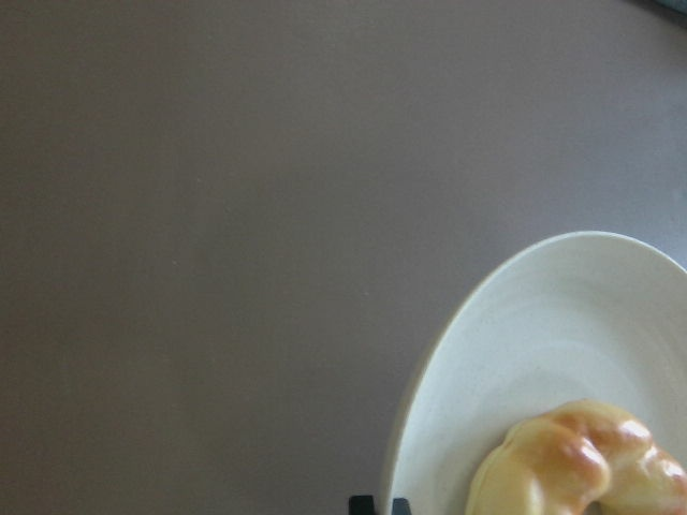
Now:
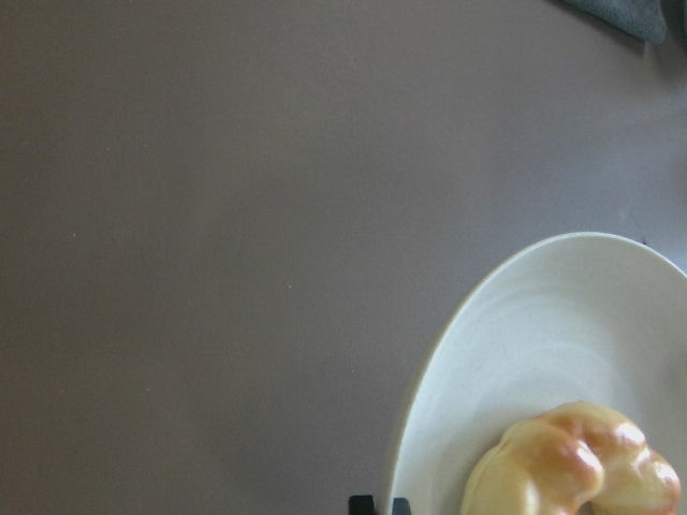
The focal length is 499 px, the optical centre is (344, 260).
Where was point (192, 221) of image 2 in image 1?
[278, 240]
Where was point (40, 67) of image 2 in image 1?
[131, 107]
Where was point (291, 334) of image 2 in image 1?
[373, 339]
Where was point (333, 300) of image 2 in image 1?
[409, 304]
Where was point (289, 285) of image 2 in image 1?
[368, 293]
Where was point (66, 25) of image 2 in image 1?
[150, 64]
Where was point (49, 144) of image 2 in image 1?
[147, 180]
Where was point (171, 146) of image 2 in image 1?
[253, 171]
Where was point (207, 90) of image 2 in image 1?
[281, 113]
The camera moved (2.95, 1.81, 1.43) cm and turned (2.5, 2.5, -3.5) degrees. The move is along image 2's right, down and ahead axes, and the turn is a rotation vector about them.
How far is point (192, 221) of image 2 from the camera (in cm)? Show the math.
Match in image 1: (278, 240)
Lens distortion: small
Without the rotation = (278, 240) rotated by (-2.5, -2.5, 3.5) degrees = (256, 257)
Shift in x = 256 - 192 = 64 px
Pixels from centre = 256 - 344 = -88 px
Depth = (focal length * move right - pixels from centre * move ahead) / shift = (499 * 2.95 - (-88) * 1.43) / 64 = (1472.05 - (-125.84)) / 64 = 1597.89 / 64 = 25.0 cm
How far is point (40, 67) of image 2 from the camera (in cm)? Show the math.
Match in image 1: (131, 107)
Lens distortion: small
Without the rotation = (131, 107) rotated by (-2.5, -2.5, 3.5) degrees = (117, 114)
Shift in x = 117 - 40 = 77 px
Pixels from centre = 117 - 344 = -227 px
Depth = (focal length * move right - pixels from centre * move ahead) / shift = (499 * 2.95 - (-227) * 1.43) / 77 = (1472.05 - (-324.61)) / 77 = 1796.66 / 77 = 23.3 cm
